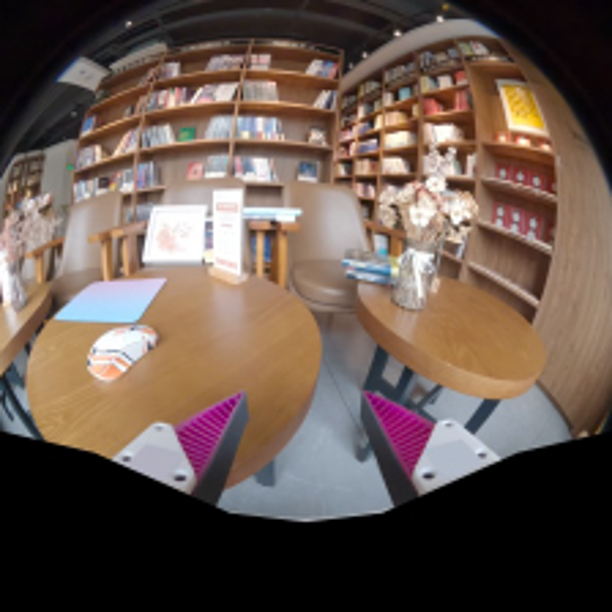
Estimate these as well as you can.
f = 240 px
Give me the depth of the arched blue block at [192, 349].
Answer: There isn't an arched blue block in this view.
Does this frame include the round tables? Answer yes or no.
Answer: yes
